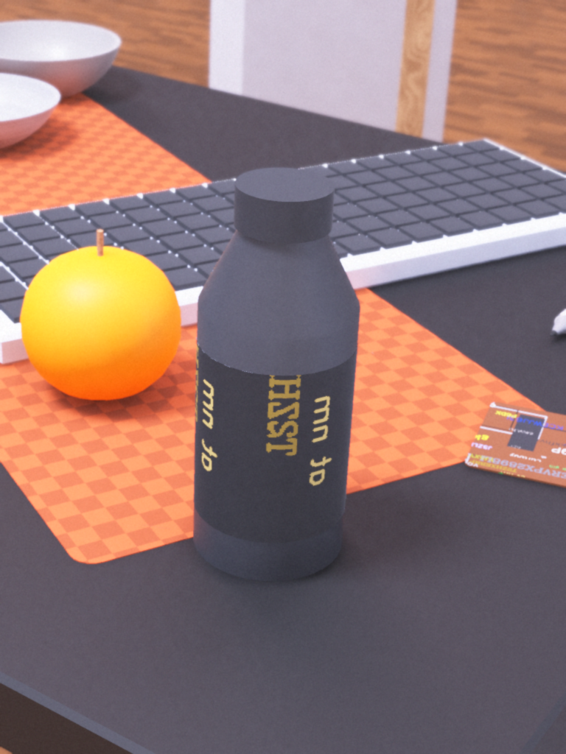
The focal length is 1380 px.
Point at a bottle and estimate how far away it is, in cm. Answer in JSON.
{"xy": [275, 383], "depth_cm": 41.6}
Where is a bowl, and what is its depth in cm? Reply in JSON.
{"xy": [57, 46], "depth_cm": 95.9}
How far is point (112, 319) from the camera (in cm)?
51.7
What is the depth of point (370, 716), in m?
0.40
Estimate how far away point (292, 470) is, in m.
0.43
